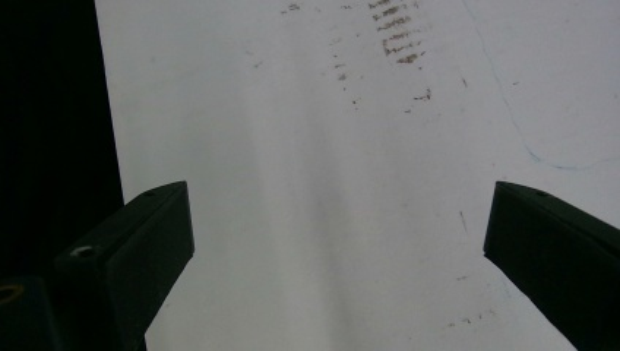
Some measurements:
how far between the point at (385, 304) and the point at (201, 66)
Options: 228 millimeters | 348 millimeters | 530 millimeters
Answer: 228 millimeters
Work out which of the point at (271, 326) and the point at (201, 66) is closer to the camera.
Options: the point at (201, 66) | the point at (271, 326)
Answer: the point at (271, 326)
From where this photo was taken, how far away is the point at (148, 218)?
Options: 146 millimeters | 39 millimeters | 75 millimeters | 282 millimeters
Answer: 75 millimeters
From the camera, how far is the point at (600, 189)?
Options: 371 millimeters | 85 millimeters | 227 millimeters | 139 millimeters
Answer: 227 millimeters
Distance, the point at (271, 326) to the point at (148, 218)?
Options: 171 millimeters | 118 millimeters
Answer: 171 millimeters
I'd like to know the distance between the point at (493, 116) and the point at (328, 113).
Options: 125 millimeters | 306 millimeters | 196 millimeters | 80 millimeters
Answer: 125 millimeters
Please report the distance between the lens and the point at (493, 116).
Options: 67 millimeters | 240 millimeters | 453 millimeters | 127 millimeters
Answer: 240 millimeters
